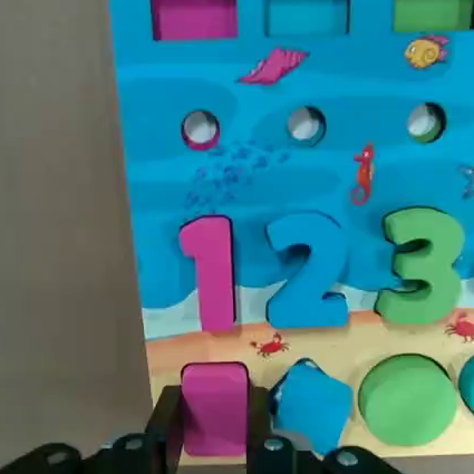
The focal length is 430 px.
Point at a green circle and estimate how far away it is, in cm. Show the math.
Pixel: (407, 394)
Endpoints: (368, 426), (446, 374)
Size in the image = √((446 - 368)² + (426 - 374)²) = 94 px
Actual size ≈ 2.9 cm
Depth = focal length · actual size / size in the image = 430 · 2.9 / 94 = 13.3 cm
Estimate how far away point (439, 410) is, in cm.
13.8
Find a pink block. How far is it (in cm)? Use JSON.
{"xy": [213, 388], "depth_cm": 13.8}
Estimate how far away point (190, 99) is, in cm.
11.6
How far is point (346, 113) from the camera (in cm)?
11.6
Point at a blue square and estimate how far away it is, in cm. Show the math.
Pixel: (316, 405)
Endpoints: (281, 392), (345, 424)
Size in the image = √((345 - 281)² + (424 - 392)²) = 72 px
Actual size ≈ 2.3 cm
Depth = focal length · actual size / size in the image = 430 · 2.3 / 72 = 13.7 cm
